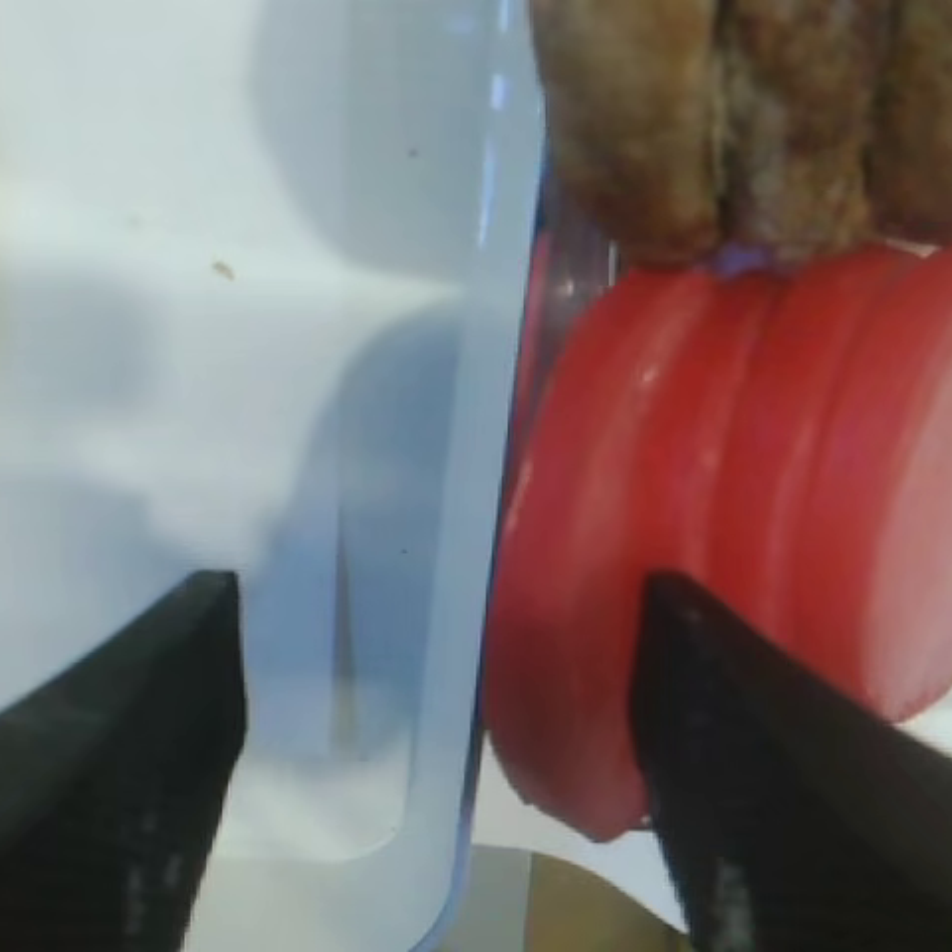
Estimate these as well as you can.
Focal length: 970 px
Gripper-to-red slices at 776,498 alignment offset, please. Measure in centimetres.

right: 4.3cm, up: 1.7cm

How far must the end effector move forward until its tips are level with the red slices at 776,498? Measure in centimetres.

0.7cm

